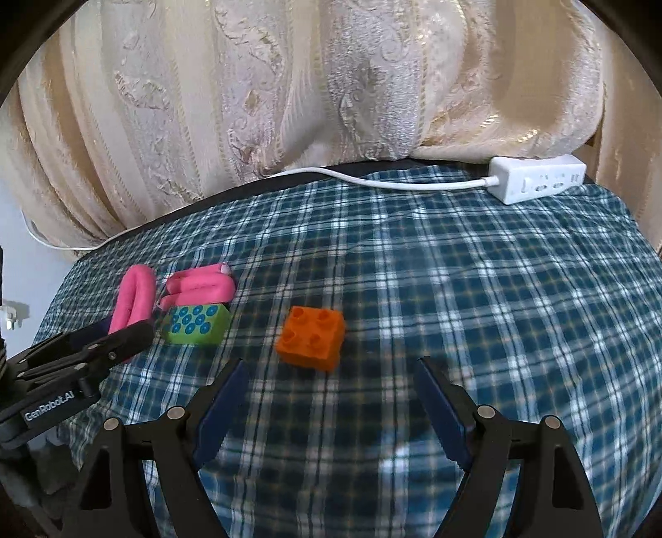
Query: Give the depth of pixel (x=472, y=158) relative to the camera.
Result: 22.7 cm
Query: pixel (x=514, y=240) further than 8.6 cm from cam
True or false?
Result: true
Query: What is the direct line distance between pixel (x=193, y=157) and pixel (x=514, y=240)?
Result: 41.4 cm
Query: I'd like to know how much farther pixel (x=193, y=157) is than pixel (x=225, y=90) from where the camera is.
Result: 7.8 cm
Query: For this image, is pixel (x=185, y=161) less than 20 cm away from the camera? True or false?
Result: false
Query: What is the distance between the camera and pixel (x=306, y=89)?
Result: 20.2 cm
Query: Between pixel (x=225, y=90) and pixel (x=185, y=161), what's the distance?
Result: 13.3 cm
